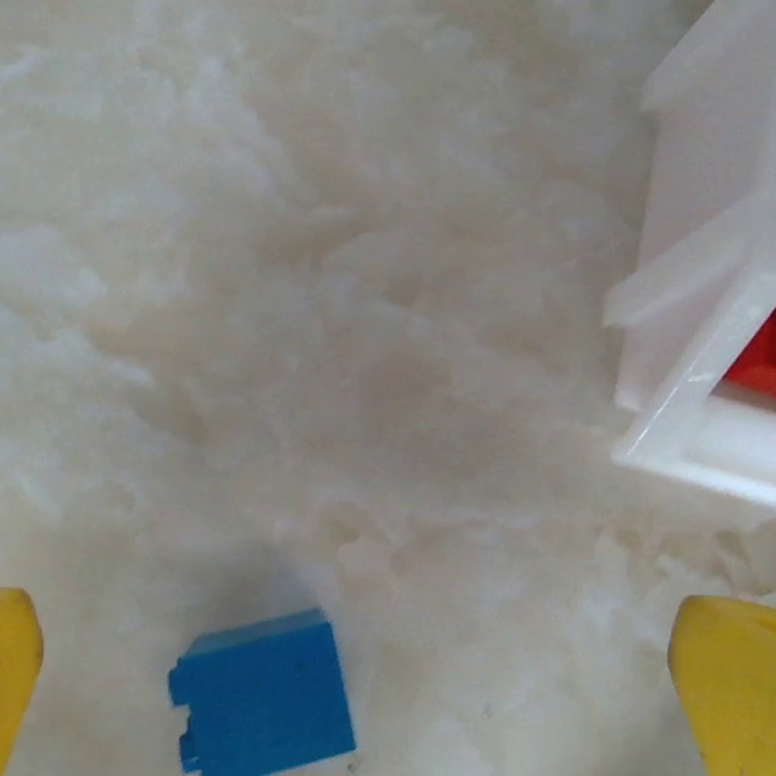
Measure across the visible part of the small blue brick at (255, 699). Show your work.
True span ≈ 3.8 cm
Endpoints: (189, 714), (342, 681)
Span in the image = √((342 − 189)² + (714 − 681)²) = 157 px
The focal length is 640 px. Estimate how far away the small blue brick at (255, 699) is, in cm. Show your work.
Distance = focal length × true span / span in the image = 640 × 3.8 / 157 = 15.5 cm
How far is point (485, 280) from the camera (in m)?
0.223
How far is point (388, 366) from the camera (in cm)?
21.2
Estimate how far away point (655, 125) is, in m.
0.243
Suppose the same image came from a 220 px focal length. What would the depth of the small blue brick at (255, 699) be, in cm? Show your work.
Distance = focal length × true span / span in the image = 220 × 3.8 / 157 = 5.3 cm
